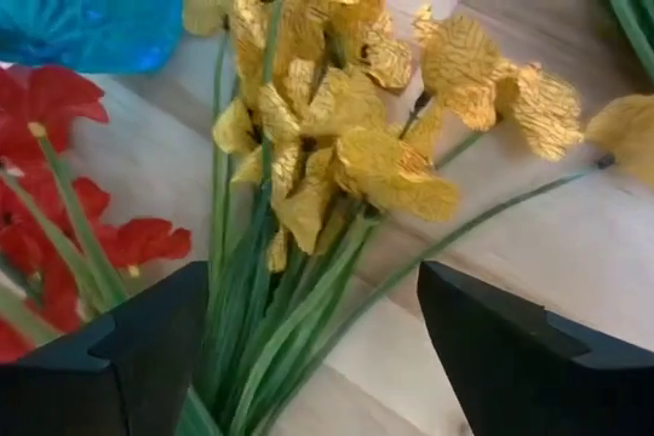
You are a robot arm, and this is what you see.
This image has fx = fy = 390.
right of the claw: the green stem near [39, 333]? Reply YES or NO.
NO
